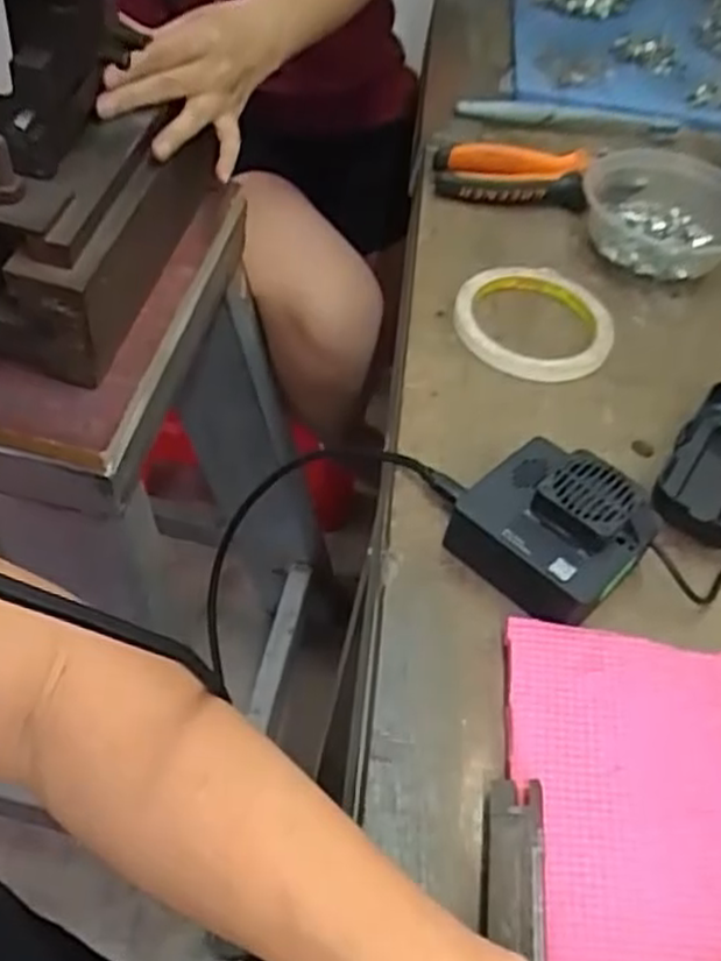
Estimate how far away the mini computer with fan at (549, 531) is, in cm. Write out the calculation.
Edges: (485, 475), (620, 582)
Actual size ≈ 8.3 cm
Apparent size = √((620 - 485)² + (582 - 475)²) = 172 px
Focal length ≈ 860 px
Depth = focal length · actual size / apparent size = 860 · 8.3 / 172 = 41.5 cm
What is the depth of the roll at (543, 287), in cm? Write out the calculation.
Edges: (453, 324), (614, 324)
Actual size ≈ 10.1 cm
Apparent size = 614 - 453 = 161 px
Depth = focal length · actual size / apparent size = 860 · 10.1 / 161 = 54.0 cm
